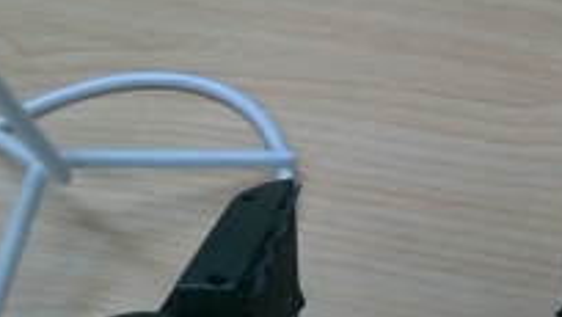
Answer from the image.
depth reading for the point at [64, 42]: 284 mm
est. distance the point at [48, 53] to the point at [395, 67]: 151 mm
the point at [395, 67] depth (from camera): 231 mm
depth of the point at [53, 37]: 288 mm
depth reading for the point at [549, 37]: 226 mm
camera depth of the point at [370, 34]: 247 mm
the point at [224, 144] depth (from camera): 220 mm
